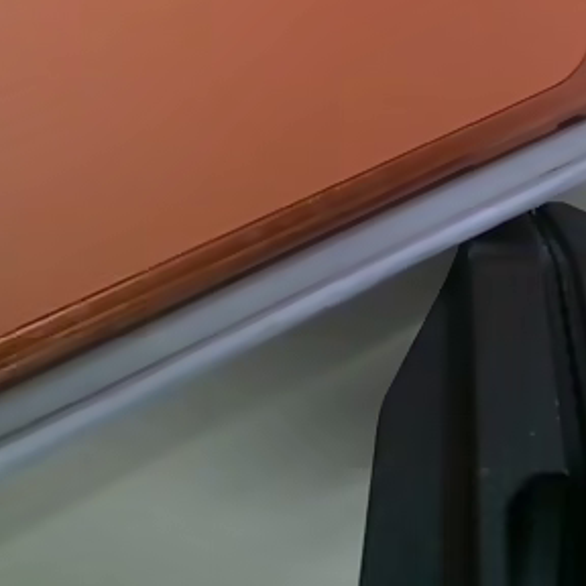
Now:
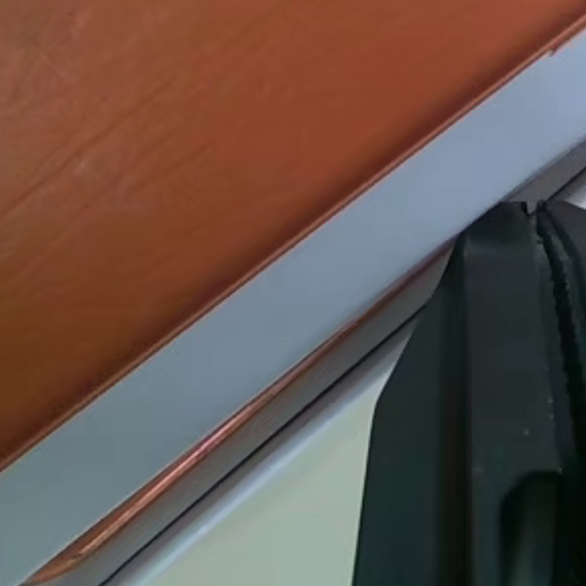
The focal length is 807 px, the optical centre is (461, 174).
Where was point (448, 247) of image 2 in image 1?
on the gripper
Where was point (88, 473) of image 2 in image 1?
out of view
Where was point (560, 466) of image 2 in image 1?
on the gripper
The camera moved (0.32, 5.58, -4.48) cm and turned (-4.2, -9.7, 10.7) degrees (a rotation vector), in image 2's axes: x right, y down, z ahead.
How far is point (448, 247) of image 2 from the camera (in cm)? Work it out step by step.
In image 1: it moves with the camera, so can't triangulate
Estimated depth ≈ 8.8 cm
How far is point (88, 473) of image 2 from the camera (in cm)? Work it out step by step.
In image 1: out of view, so can't triangulate
Estimated depth ≈ 8.0 cm
